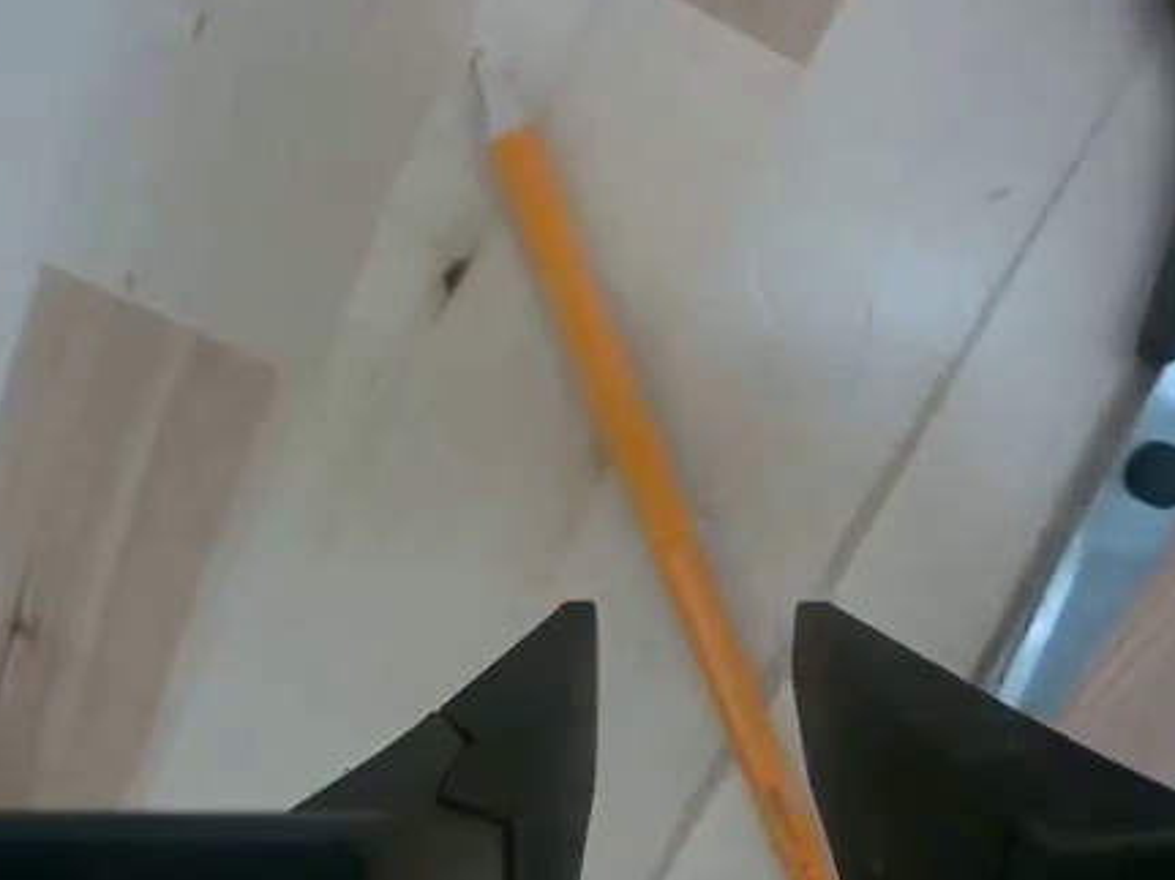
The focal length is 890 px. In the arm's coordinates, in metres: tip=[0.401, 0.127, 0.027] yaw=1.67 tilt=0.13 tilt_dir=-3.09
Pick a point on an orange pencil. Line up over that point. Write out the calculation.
Orange pencil: pixel (612, 420)
Going straight down, the gripper lands at: (678, 554)
Error right in the image ≈ -0.011 m
Error up in the image ≈ 0.021 m
Image right, in the arm's axes = (cos(yaw), sin(yaw)) = (cos(1.67), sin(1.67)) = (-0.099, 0.995)
Image up, in the arm's axes = (-sin(yaw), cos(yaw)) = (-0.995, -0.099)
Move = error right × image right + error up × image up = -0.011 × (-0.099, 0.995) + 0.021 × (-0.995, -0.099) = (-0.020, -0.013) m
Goal = tip + move = (0.401, 0.127) + (-0.020, -0.013) = (0.381, 0.114) m
Distance to move = √((-0.020)² + (-0.013)²) = 0.024 m
Lined up before moving (within 0.02 m)? 0.024 ≥ 0.02, so no
